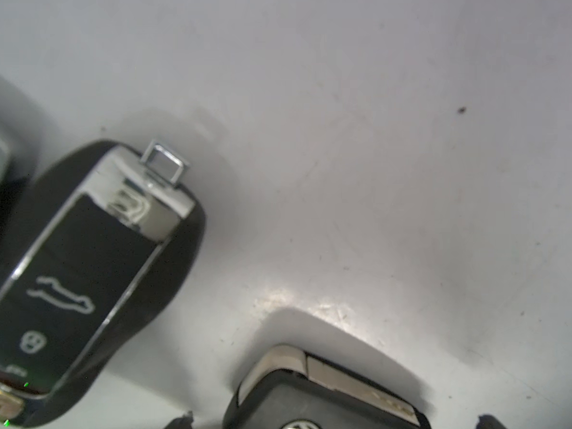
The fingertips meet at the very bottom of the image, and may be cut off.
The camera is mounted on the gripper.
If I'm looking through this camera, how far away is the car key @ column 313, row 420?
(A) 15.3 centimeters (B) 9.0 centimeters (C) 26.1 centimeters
B
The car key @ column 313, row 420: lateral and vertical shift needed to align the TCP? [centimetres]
Left by 0.3 centimeters and up by 0.7 centimeters
